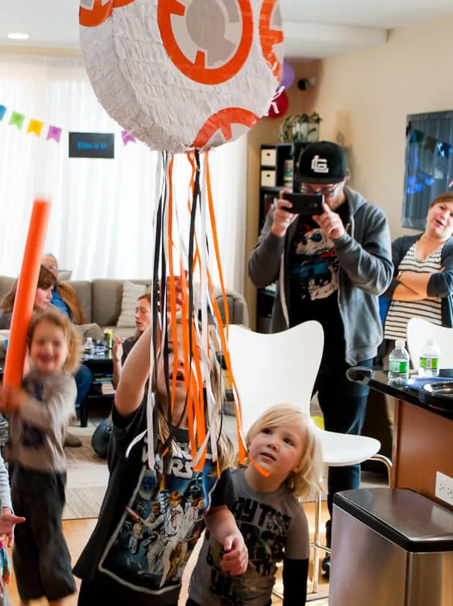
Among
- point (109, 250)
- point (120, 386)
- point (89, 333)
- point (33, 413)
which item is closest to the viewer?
point (120, 386)

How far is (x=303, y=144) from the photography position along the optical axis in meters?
7.19

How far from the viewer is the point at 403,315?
12.9 ft

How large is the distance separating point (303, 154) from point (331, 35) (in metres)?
3.73

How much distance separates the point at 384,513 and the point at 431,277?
1775 mm

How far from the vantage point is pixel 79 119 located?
7.30 m

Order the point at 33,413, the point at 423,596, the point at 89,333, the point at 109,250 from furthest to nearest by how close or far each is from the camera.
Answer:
the point at 109,250, the point at 89,333, the point at 33,413, the point at 423,596

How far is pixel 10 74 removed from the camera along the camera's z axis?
711 centimetres

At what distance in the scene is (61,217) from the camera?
732 cm

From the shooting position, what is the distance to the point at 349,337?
2.93m

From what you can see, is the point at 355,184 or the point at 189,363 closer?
the point at 189,363

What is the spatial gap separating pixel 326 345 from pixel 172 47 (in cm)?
216

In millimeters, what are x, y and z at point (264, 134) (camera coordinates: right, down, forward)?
(345, -1527, 7957)

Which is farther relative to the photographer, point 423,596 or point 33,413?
point 33,413

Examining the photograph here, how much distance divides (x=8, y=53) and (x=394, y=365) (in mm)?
5483

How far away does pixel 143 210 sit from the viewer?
7559 mm

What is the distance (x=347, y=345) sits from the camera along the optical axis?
2.93 metres

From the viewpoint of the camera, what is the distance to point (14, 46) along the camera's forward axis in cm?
709

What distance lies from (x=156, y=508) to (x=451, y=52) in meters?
4.79

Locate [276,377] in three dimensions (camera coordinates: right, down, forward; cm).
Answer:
(18, 26, 314)

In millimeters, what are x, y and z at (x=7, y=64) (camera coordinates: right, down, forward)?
(-1794, -1958, 7098)

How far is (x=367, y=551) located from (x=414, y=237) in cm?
222
